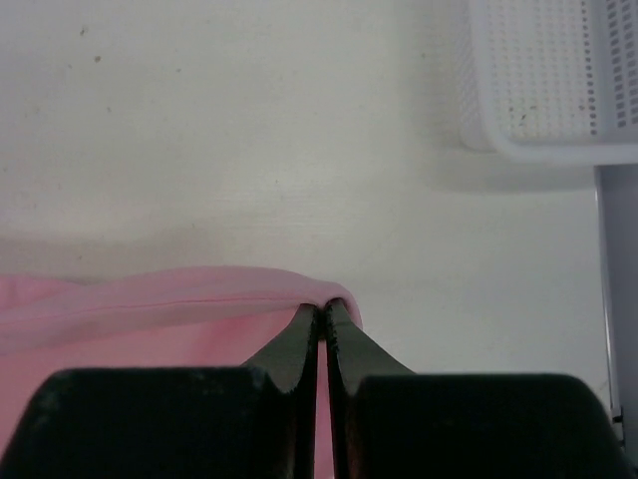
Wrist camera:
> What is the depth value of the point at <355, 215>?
397 mm
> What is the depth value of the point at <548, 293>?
441 mm
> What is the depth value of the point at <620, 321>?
481 mm
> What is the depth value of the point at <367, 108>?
402 mm
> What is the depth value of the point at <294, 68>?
387 mm
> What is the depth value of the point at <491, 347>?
426 mm
